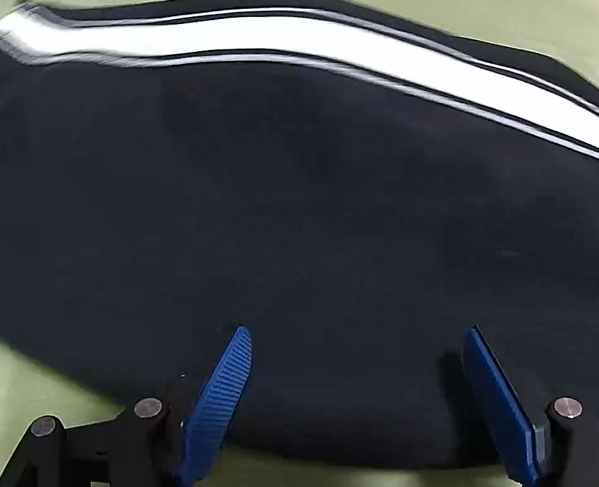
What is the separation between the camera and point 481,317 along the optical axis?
129 millimetres

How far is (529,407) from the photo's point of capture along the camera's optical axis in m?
0.069

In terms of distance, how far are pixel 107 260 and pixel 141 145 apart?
62mm

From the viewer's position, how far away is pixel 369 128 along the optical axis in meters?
0.178

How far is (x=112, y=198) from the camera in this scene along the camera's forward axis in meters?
0.160

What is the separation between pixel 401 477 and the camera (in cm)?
11.2

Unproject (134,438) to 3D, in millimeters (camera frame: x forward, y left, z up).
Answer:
(69, 36, -40)

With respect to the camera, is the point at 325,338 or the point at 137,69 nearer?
the point at 325,338

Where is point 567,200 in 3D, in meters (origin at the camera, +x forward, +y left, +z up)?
(0.161, -0.135, 0.021)

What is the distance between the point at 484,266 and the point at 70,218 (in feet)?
0.592

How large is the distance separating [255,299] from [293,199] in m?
0.047

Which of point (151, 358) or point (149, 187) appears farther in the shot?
point (149, 187)

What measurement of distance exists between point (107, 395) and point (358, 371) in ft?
0.301

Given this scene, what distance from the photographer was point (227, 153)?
0.570ft

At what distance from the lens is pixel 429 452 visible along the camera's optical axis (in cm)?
11.0

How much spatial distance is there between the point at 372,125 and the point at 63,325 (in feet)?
0.539

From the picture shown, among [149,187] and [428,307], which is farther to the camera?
[149,187]

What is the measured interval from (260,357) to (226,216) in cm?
5.9

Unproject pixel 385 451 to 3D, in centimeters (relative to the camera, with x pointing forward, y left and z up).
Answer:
(11.2, -2.6, -6.9)

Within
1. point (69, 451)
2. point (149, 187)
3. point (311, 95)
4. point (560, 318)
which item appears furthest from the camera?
point (311, 95)

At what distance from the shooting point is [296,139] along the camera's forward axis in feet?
0.581

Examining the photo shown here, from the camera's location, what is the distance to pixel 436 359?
0.122m

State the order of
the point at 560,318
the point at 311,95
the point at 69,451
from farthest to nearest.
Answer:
the point at 311,95
the point at 560,318
the point at 69,451
